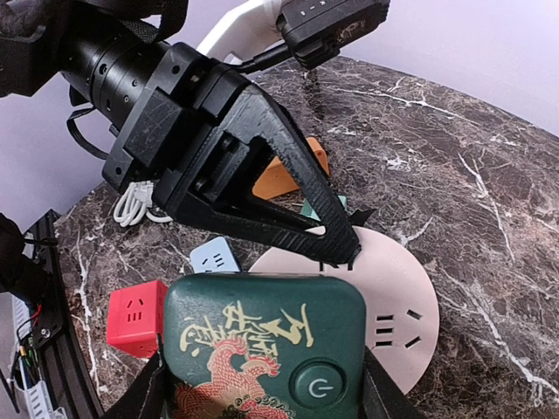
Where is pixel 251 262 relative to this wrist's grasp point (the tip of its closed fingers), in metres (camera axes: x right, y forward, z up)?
(-0.023, 0.229, -0.005)

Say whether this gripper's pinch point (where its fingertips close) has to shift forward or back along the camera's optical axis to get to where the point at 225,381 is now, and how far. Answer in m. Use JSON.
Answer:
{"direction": "back", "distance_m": 0.021}

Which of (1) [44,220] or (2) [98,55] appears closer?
(2) [98,55]

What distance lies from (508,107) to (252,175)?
526mm

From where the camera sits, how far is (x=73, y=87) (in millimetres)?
151

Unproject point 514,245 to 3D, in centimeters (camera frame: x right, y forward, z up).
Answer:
(26.3, 24.8, -3.8)

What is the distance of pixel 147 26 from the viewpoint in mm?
135

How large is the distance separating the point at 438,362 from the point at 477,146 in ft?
0.98

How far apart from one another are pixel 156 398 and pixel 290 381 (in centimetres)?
3.9

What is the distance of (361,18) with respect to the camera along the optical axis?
0.12 meters

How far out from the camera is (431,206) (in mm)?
310

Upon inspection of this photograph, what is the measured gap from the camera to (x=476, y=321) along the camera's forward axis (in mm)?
218

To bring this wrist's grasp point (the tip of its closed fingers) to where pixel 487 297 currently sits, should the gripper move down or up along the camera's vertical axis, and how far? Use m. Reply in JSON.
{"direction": "down", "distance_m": 0.032}

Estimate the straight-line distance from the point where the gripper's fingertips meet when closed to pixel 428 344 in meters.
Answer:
0.07

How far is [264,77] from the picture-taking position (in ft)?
2.02

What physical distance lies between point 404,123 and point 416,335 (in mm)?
375

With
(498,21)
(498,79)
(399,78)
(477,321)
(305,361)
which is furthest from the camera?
(399,78)

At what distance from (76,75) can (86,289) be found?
0.32 m

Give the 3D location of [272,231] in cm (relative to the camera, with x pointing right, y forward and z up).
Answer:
(0.0, 12.8, -0.9)

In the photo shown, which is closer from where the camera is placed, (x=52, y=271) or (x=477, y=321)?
(x=477, y=321)

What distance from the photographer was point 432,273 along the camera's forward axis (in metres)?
0.26

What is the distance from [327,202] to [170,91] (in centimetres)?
7.5

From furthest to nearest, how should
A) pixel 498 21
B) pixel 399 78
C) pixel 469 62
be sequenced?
pixel 399 78 > pixel 469 62 > pixel 498 21

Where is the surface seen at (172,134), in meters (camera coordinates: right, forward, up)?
(-0.037, 0.104, 0.028)

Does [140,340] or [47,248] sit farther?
[47,248]

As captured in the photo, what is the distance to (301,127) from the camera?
0.46m

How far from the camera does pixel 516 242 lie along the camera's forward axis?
250 mm
